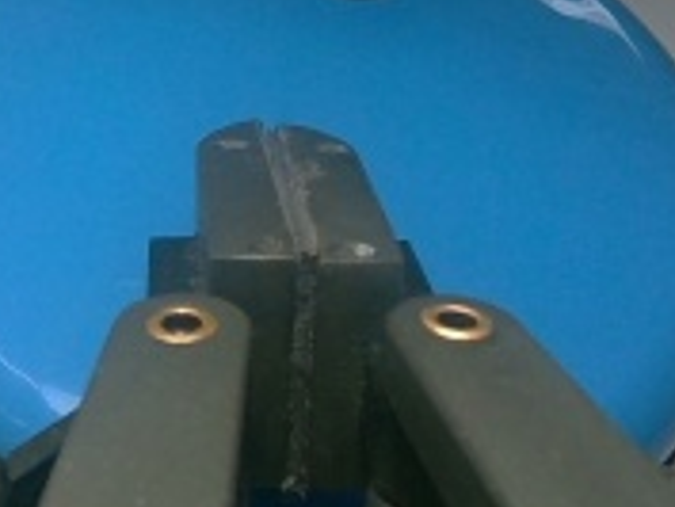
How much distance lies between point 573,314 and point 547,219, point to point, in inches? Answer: 0.6 inches
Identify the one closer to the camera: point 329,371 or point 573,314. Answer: point 329,371
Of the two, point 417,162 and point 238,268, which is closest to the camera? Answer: point 238,268
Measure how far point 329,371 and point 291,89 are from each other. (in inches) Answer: 2.4 inches
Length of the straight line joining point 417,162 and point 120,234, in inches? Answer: 1.7 inches
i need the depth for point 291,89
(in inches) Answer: 5.0 inches
